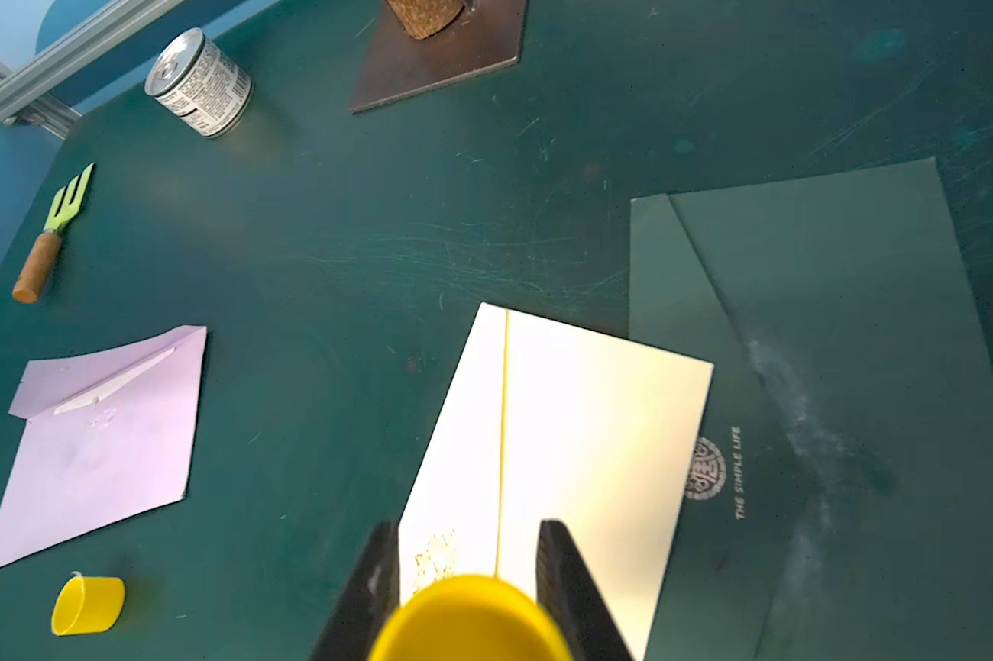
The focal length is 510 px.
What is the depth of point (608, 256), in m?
0.250
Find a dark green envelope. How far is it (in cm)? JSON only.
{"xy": [913, 647], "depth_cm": 14.8}
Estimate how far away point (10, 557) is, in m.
0.372
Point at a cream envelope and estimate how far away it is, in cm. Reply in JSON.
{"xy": [571, 409], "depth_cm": 22.5}
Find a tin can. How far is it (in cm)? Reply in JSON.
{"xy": [200, 85], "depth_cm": 48.1}
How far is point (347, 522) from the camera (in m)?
0.254
